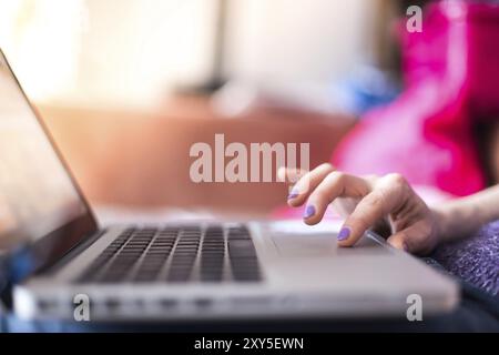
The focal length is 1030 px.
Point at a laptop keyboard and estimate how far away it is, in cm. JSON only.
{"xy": [176, 256], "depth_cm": 65.2}
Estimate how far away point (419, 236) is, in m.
0.746
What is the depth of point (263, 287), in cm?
53.8
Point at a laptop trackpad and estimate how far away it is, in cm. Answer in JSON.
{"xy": [322, 244], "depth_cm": 68.8}
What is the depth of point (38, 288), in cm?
54.3
